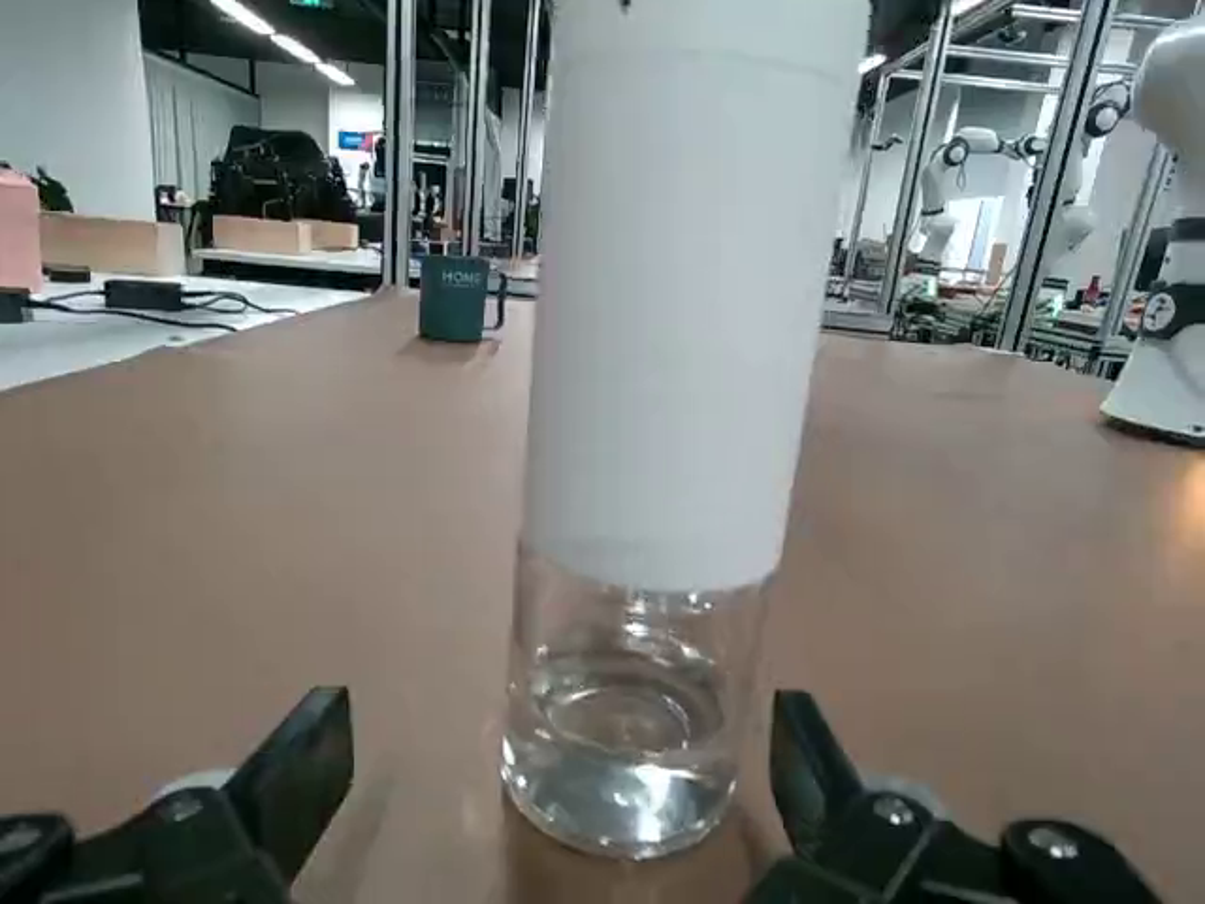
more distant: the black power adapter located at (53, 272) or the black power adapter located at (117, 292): The black power adapter located at (53, 272)
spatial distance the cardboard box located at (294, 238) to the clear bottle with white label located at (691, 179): 234.9 centimeters
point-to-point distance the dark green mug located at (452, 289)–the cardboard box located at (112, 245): 87.2 centimeters
